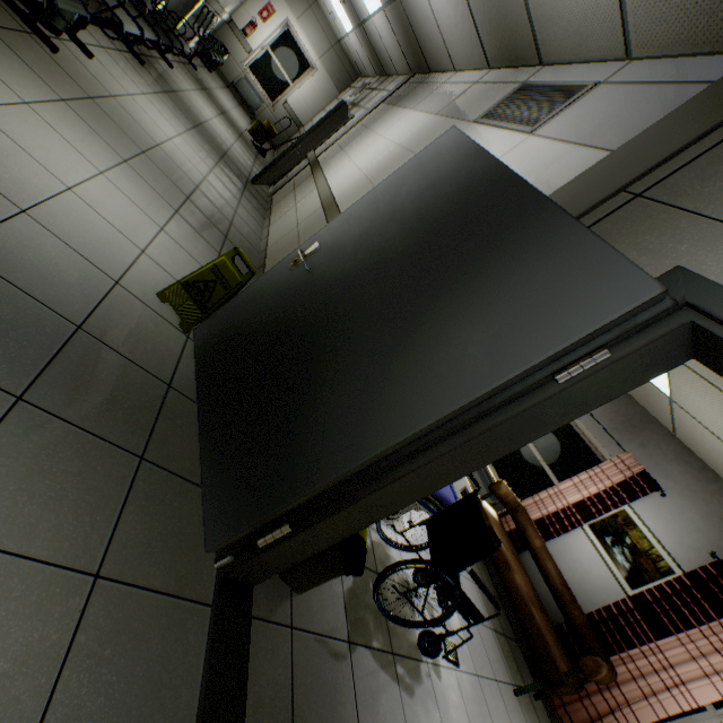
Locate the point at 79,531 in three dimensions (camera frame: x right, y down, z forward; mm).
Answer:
(-991, 598, 1271)

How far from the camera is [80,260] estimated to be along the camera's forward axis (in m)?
1.98

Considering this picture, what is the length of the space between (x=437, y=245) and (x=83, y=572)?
1.85m

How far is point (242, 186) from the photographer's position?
5742 mm

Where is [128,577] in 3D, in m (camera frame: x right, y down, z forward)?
(-0.85, 0.79, 1.32)

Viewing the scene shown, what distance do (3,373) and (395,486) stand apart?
153 centimetres

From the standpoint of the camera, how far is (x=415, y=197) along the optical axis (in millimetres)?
1888

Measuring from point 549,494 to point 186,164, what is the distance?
21.7 ft

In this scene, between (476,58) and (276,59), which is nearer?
(476,58)

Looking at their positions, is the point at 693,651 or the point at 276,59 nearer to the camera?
the point at 693,651

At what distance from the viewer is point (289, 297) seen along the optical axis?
81.3 inches

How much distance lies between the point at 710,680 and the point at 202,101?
10.8m

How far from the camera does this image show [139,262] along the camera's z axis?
2410 mm

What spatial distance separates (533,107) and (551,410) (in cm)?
257

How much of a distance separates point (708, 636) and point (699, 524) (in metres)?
1.23

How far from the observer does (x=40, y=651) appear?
1.03m

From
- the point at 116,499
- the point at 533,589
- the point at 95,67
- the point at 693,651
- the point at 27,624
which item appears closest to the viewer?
the point at 27,624

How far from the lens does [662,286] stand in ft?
3.73

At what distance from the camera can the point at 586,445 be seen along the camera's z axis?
19.5 feet

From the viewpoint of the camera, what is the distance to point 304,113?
11.2m

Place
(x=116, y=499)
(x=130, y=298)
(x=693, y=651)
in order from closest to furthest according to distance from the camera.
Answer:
(x=116, y=499) → (x=130, y=298) → (x=693, y=651)

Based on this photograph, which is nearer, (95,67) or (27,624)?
(27,624)

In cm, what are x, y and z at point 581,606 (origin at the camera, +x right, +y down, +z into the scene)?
(283, 316, 466)
